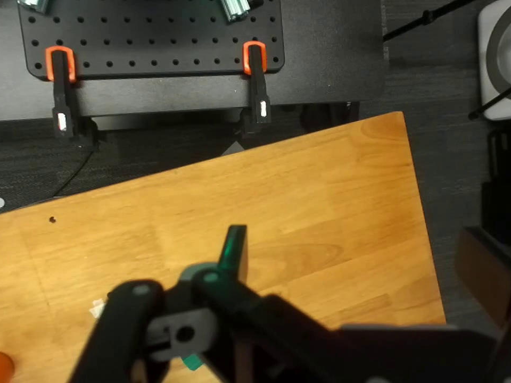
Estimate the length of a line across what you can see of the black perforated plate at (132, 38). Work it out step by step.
Actual size: about 30.3 cm
Opposite edges: (23, 40), (282, 34)
Size in the image = sqrt((282 - 23)^2 + (40 - 34)^2) = 259 px
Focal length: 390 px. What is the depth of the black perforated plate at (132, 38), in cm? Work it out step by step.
Distance from the camera = focal length * actual size / size in the image = 390 * 30.3 / 259 = 45.6 cm
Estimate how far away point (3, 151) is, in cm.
115.2
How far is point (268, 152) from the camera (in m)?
0.595
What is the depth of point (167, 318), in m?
0.107
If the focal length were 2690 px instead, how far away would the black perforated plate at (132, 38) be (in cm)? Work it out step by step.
Distance from the camera = focal length * actual size / size in the image = 2690 * 30.3 / 259 = 314.7 cm
